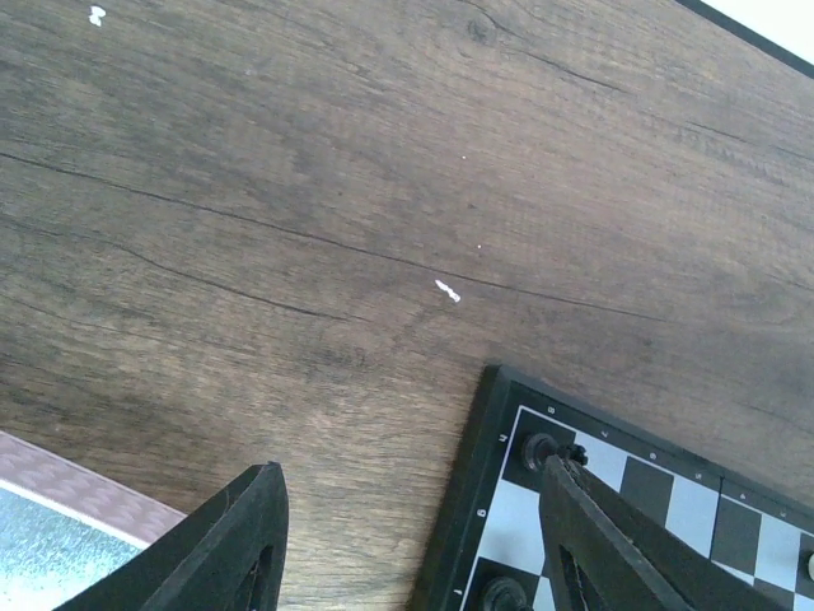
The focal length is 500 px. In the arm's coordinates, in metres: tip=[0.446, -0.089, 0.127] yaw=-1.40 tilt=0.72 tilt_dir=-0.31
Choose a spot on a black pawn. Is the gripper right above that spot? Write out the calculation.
Black pawn: at (504, 592)
Going straight down, the gripper lands at: (308, 448)
Gap right in the image: about 0.077 m
Gap up in the image: about -0.059 m
Image right, in the arm's axes = (cos(yaw), sin(yaw)) = (cos(-1.40), sin(-1.40)) = (0.170, -0.985)
Image up, in the arm's axes = (-sin(yaw), cos(yaw)) = (0.985, 0.170)
Move = gap right * image right + gap up * image up = 0.077 * (0.170, -0.985) + (-0.059) * (0.985, 0.170) = (-0.045, -0.086) m
Target = tip + move = (0.446, -0.089) + (-0.045, -0.086) = (0.401, -0.175) m
Distance to move = sqrt((-0.045)^2 + (-0.086)^2) = 0.097 m
Lined up (within 0.02 m)? 0.097 >= 0.02, so no
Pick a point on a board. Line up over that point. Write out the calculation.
Board: at (753, 531)
Going straight down, the gripper lands at: (308, 448)
Gap right in the image: about 0.231 m
Gap up in the image: about -0.051 m
Image right, in the arm's axes = (cos(yaw), sin(yaw)) = (cos(-1.40), sin(-1.40)) = (0.170, -0.985)
Image up, in the arm's axes = (-sin(yaw), cos(yaw)) = (0.985, 0.170)
Move = gap right * image right + gap up * image up = 0.231 * (0.170, -0.985) + (-0.051) * (0.985, 0.170) = (-0.011, -0.236) m
Target = tip + move = (0.446, -0.089) + (-0.011, -0.236) = (0.435, -0.325) m
Distance to move = sqrt((-0.011)^2 + (-0.236)^2) = 0.236 m
Already lined up (within 0.02 m)? 0.236 >= 0.02, so no
